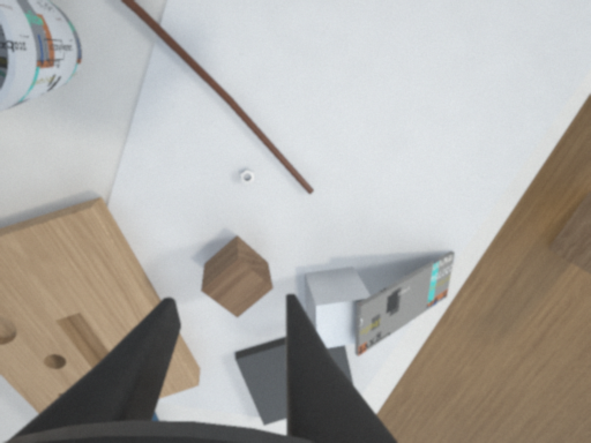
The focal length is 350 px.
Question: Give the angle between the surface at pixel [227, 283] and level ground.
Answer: 0°

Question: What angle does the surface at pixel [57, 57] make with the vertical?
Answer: 5°

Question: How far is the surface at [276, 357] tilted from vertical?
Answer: 90°

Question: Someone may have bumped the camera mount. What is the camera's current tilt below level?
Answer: 63°

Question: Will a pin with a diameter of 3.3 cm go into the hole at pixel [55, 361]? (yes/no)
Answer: no

